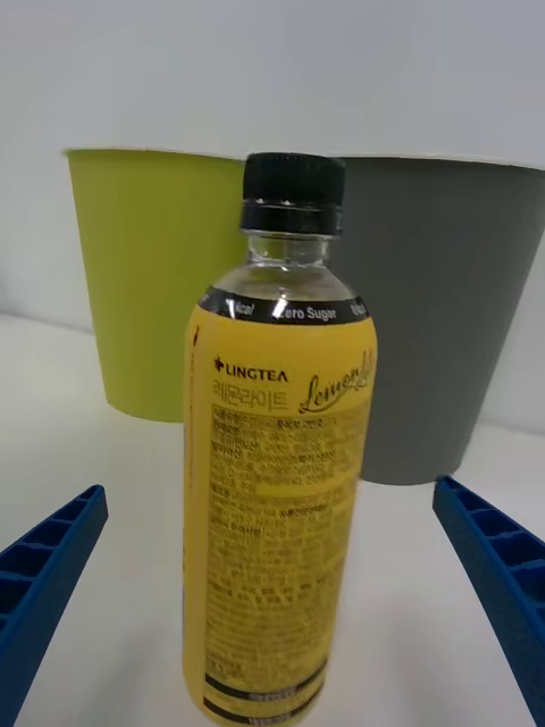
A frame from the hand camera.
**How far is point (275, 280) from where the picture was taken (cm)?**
13.0 cm from the camera.

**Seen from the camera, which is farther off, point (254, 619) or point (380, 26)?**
Point (380, 26) is deeper.

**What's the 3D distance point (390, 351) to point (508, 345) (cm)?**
20.7 cm

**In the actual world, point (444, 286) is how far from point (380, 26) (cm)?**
About 27.4 cm.

